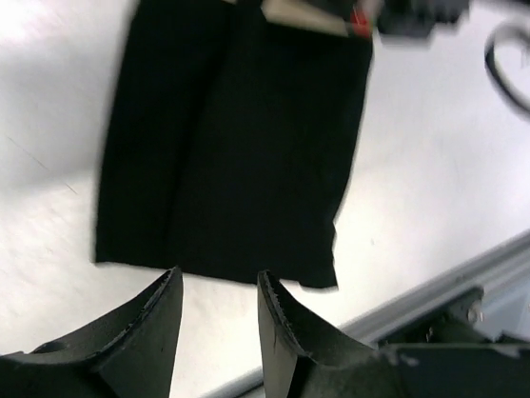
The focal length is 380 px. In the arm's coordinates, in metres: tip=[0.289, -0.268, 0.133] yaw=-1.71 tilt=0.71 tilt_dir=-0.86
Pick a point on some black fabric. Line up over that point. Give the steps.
Black fabric: at (232, 133)
Where the gripper would land: (141, 202)
Offset right in the picture ≈ 0.065 m
Offset up in the picture ≈ 0.039 m
Picture right, in the arm's axes = (cos(yaw), sin(yaw)) = (cos(-1.71), sin(-1.71)) = (-0.139, -0.990)
Picture up, in the arm's axes = (-sin(yaw), cos(yaw)) = (0.990, -0.139)
Move = offset right × picture right + offset up × picture up = 0.065 × (-0.139, -0.990) + 0.039 × (0.990, -0.139) = (0.030, -0.070) m
Target = tip + move = (0.289, -0.268) + (0.030, -0.070) = (0.319, -0.338) m
Length of the move = √(0.030² + (-0.070)²) = 0.076 m
Lined up before moving (within 0.02 m)? 0.076 ≥ 0.02, so no
